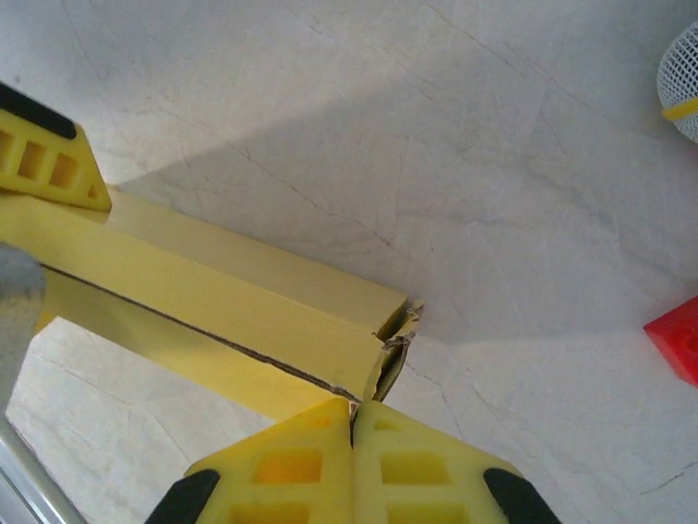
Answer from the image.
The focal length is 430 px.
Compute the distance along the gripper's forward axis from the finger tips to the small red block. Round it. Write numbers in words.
nine centimetres

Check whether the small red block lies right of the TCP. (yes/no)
yes

